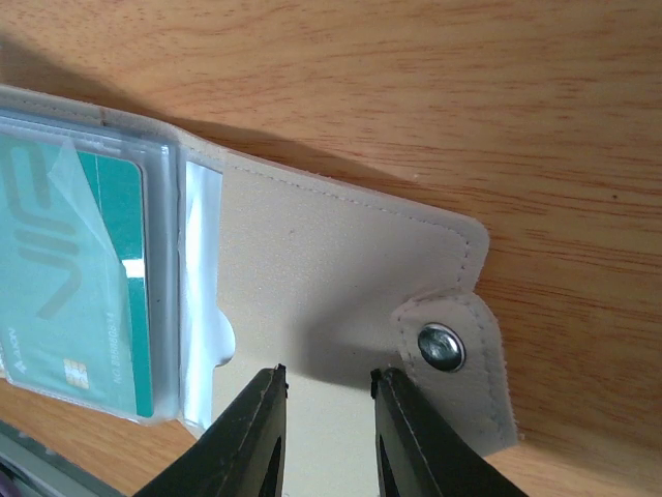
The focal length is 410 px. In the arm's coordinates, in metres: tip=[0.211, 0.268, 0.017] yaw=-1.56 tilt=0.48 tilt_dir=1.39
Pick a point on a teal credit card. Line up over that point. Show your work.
Teal credit card: at (72, 281)
Going straight down, the gripper lands at: (338, 379)
Error right in the picture ≈ -0.078 m
Error up in the picture ≈ 0.015 m
Picture right, in the arm's axes = (cos(yaw), sin(yaw)) = (cos(-1.56), sin(-1.56)) = (0.011, -1.000)
Picture up, in the arm's axes = (-sin(yaw), cos(yaw)) = (1.000, 0.011)
Move = error right * picture right + error up * picture up = -0.078 * (0.011, -1.000) + 0.015 * (1.000, 0.011) = (0.014, 0.078) m
Target = tip + move = (0.211, 0.268) + (0.014, 0.078) = (0.225, 0.346) m
Length of the move = sqrt(0.014^2 + 0.078^2) = 0.079 m
Lined up before moving (within 0.02 m)? 0.079 >= 0.02, so no
